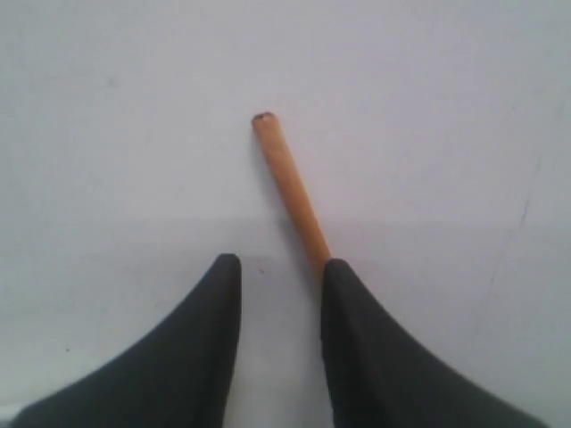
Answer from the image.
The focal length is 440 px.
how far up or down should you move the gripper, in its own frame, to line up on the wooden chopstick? up: 31 mm
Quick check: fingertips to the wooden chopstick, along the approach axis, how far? 19 mm
